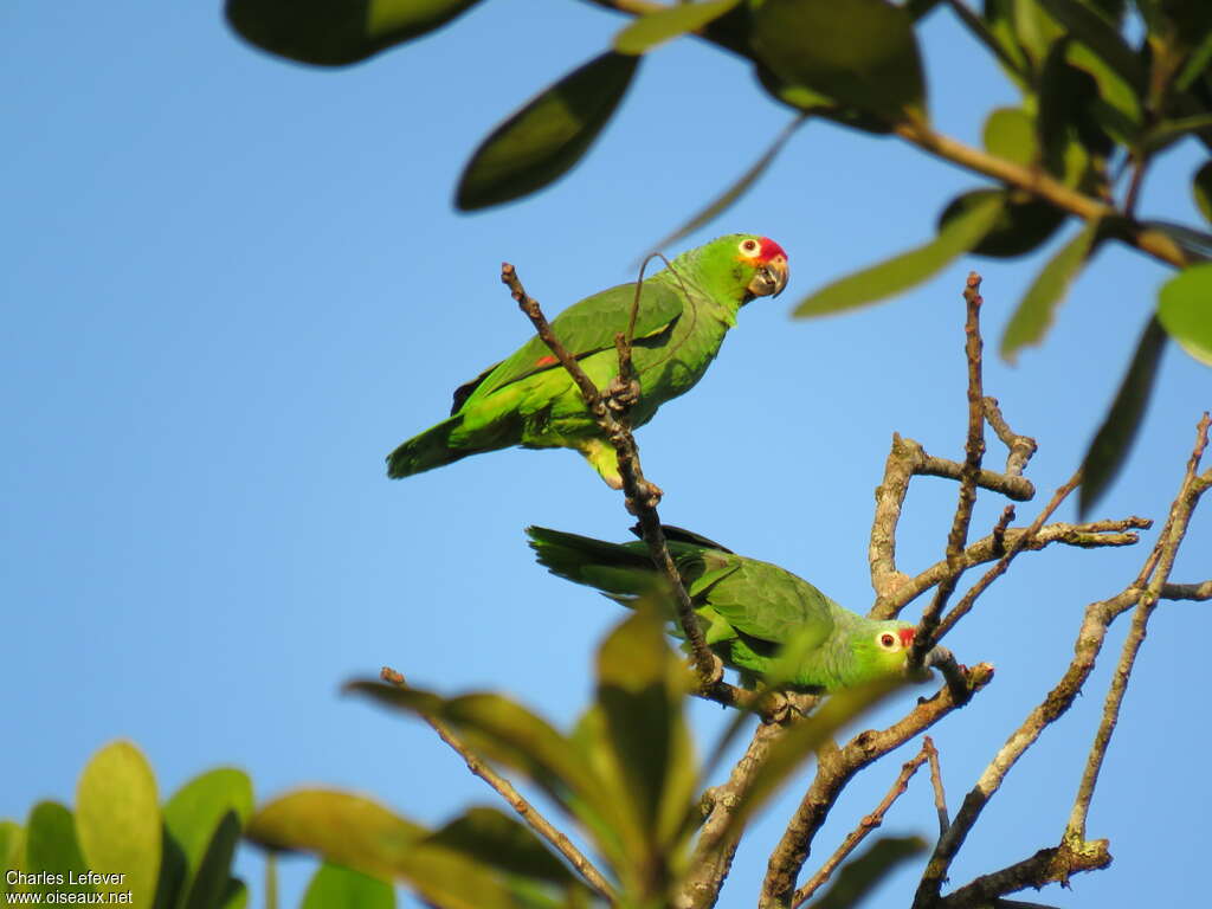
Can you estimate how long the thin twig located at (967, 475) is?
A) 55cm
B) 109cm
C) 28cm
C) 28cm
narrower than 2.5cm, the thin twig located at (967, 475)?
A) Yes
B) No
A) Yes
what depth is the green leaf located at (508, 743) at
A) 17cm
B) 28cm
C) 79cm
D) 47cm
C) 79cm
